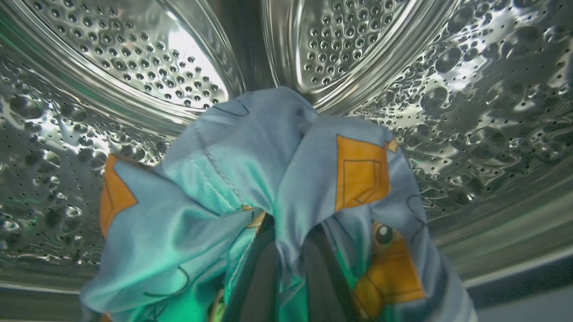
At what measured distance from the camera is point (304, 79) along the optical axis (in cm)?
27.7
